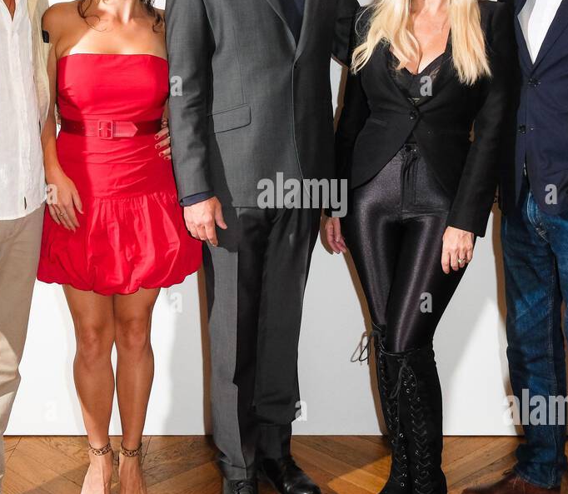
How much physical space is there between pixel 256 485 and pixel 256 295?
657 mm

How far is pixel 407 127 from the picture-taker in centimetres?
274

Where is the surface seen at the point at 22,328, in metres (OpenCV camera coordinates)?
(-0.81, 0.25, 2.83)

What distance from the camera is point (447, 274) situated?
2.82 meters

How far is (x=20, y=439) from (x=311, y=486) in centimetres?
131

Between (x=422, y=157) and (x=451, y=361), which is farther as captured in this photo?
(x=451, y=361)

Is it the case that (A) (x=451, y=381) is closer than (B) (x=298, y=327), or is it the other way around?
(B) (x=298, y=327)

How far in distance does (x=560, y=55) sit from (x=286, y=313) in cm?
119

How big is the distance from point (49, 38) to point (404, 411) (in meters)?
1.62

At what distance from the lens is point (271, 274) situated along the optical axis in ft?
9.84

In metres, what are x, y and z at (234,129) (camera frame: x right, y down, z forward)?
(-0.15, -0.37, 2.82)

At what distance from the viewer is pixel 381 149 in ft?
9.12

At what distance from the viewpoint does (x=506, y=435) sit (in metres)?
3.78

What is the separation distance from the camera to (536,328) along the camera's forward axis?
3.07m

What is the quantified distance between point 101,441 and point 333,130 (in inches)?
51.9

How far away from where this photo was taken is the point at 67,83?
2.79 m

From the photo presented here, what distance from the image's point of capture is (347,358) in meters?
3.76

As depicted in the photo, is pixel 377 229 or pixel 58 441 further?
pixel 58 441

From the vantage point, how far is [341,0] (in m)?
2.98

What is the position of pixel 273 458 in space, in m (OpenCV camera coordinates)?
(-0.04, 0.76, 3.26)

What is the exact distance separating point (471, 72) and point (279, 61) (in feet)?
1.93
